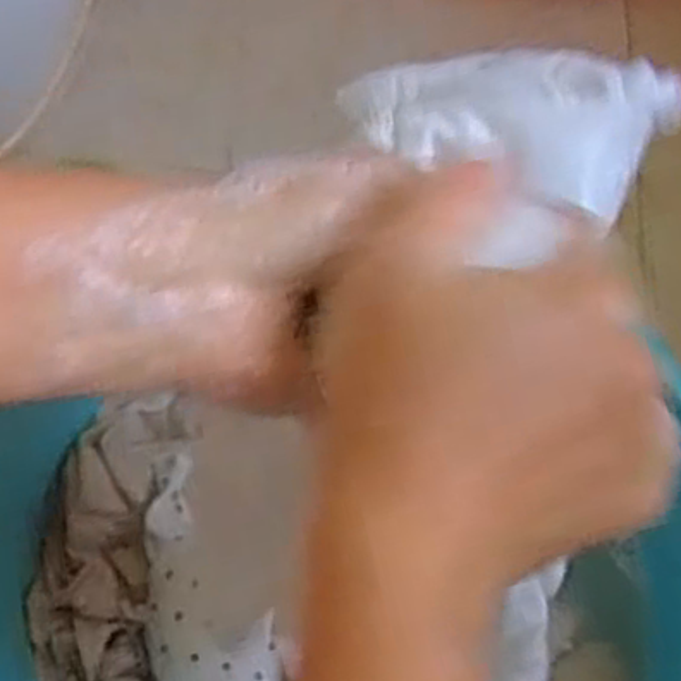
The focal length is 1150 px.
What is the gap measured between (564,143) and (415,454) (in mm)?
135

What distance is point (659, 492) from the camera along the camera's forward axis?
12.48 inches

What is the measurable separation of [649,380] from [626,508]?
3.4 cm

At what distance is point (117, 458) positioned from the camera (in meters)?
0.66

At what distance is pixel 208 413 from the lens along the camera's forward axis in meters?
0.68

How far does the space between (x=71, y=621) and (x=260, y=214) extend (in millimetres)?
397

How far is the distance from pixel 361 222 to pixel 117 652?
394mm

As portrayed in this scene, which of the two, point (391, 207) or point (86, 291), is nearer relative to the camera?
point (86, 291)

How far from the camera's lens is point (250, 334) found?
0.30m

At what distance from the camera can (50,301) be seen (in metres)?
0.28

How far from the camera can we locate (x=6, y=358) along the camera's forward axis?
27.6cm

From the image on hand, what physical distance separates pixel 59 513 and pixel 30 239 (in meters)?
0.40

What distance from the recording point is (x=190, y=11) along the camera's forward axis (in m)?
0.89

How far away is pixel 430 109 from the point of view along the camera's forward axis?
1.168ft

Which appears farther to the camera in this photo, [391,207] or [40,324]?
[391,207]

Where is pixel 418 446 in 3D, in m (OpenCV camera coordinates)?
(0.018, 0.024, 0.272)

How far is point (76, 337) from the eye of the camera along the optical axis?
28.2cm

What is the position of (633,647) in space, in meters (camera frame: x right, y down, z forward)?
(0.158, 0.164, 0.656)

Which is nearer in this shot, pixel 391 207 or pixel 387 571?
pixel 387 571

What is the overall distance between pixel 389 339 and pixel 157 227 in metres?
0.07

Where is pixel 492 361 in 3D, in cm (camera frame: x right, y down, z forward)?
(3.6, 0.5, 27.8)
